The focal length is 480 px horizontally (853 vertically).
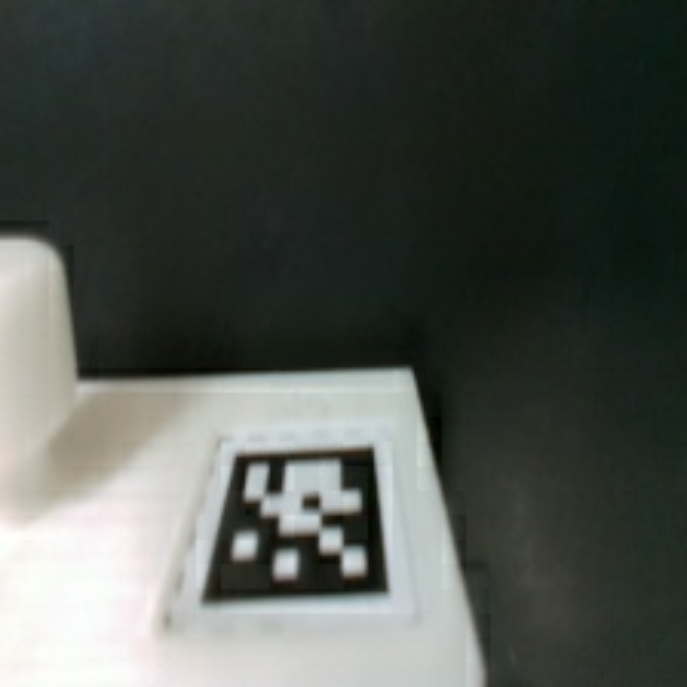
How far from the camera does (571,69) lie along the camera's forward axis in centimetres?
8.3

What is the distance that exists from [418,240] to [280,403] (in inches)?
1.17

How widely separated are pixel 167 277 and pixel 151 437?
0.064ft

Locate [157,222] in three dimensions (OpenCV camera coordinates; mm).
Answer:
(-34, -12, 87)

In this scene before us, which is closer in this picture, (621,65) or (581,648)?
(621,65)

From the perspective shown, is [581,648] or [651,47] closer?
[651,47]

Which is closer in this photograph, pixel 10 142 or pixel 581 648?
pixel 10 142

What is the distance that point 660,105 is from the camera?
0.275ft

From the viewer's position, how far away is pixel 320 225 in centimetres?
8.7

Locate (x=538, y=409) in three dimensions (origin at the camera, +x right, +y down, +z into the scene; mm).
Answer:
(37, 8, 94)

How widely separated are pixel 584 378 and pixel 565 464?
10 millimetres

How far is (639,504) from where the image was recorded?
98 millimetres

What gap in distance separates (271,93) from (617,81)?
59mm

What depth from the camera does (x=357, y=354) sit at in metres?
0.09

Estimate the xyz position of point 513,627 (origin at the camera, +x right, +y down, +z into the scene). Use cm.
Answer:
(3.5, 3.4, 10.3)

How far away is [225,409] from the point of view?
0.267 feet

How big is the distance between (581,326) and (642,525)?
29 millimetres

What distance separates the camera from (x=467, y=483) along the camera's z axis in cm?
9.7

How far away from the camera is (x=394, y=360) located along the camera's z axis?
92 mm

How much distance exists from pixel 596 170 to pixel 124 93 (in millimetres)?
82

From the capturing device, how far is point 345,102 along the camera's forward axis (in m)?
0.08
